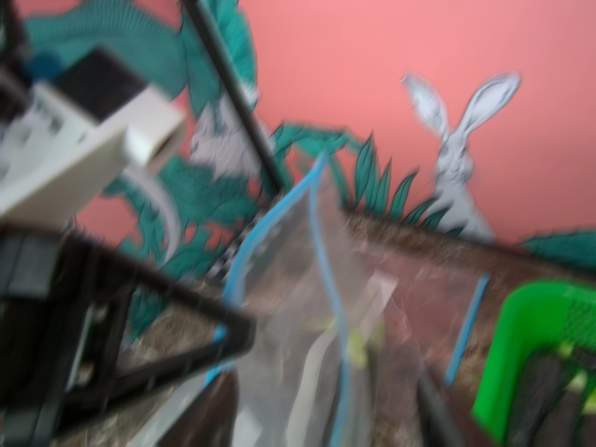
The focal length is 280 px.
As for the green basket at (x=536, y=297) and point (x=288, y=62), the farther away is point (x=288, y=62).
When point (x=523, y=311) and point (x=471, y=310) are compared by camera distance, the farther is point (x=471, y=310).
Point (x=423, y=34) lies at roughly 38.9 cm from the camera.
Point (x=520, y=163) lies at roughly 40.7 cm from the camera.
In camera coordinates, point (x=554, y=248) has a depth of 45.1 cm.
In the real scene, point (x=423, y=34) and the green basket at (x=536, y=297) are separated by 36.5 cm, point to point.
